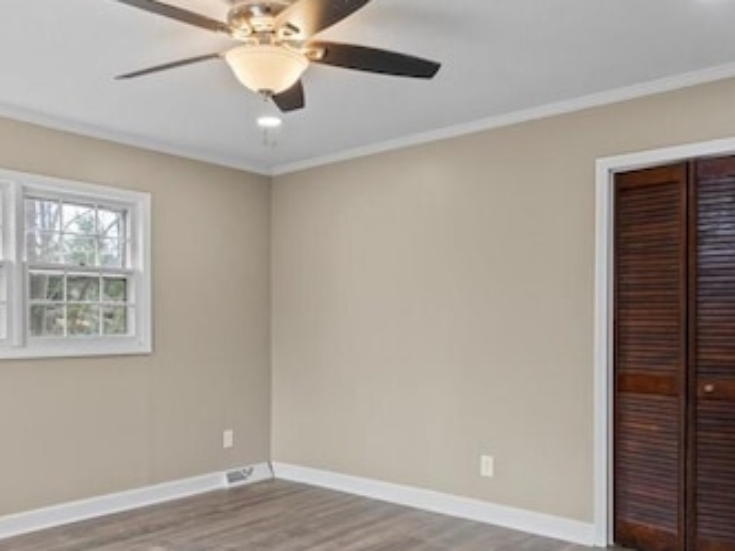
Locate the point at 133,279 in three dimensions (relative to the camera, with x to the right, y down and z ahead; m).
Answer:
(-1.65, 0.04, 4.67)

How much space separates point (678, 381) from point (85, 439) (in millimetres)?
3568

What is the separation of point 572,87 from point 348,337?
2266 millimetres

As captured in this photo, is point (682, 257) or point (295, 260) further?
point (295, 260)

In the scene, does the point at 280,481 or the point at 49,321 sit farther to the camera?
the point at 280,481

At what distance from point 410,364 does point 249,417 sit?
1474 mm

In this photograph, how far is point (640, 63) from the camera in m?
3.61

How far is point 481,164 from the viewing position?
14.8 feet

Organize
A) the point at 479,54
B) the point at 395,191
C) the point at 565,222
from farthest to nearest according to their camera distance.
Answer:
1. the point at 395,191
2. the point at 565,222
3. the point at 479,54

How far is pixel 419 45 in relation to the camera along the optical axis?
329 centimetres

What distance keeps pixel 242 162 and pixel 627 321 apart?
3067mm

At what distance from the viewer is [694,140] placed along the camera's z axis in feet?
12.4

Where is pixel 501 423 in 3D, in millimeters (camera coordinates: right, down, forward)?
(836, 951, 4297)

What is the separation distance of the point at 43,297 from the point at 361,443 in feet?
8.02

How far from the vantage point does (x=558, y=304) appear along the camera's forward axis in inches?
163

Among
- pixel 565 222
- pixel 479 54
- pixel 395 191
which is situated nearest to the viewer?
pixel 479 54

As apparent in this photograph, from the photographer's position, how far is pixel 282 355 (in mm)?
5502

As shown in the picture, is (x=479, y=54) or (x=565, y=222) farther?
(x=565, y=222)

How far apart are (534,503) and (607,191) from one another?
189cm

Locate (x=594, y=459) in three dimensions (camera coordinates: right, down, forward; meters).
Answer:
(1.29, 1.06, 3.91)

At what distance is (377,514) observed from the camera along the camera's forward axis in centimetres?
442

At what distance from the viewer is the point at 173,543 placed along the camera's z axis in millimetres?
3712

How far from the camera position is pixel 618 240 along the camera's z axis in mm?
4010
